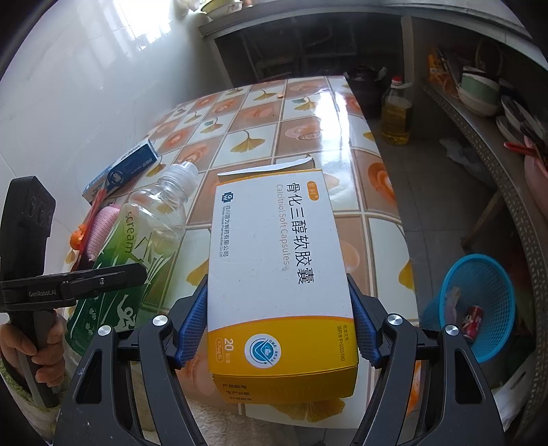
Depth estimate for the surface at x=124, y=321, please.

0.126 m

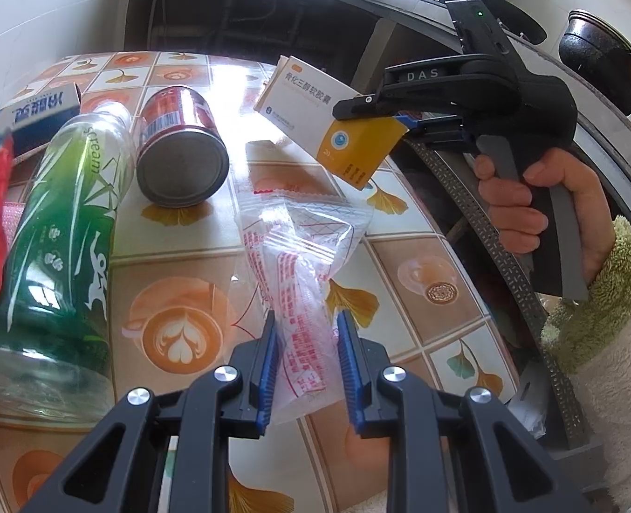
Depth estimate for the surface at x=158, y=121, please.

0.152 m

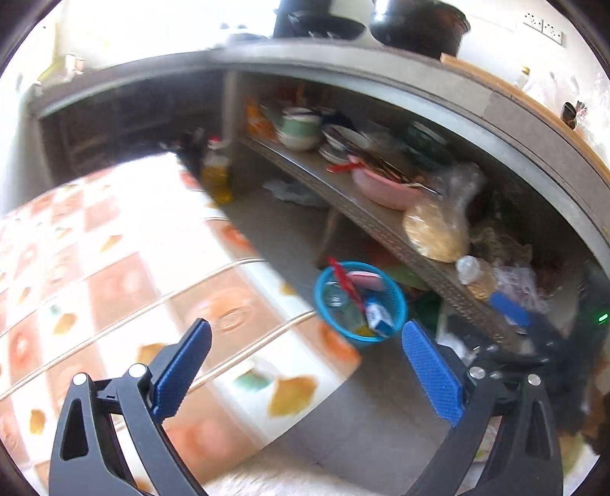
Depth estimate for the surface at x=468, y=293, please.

0.449 m

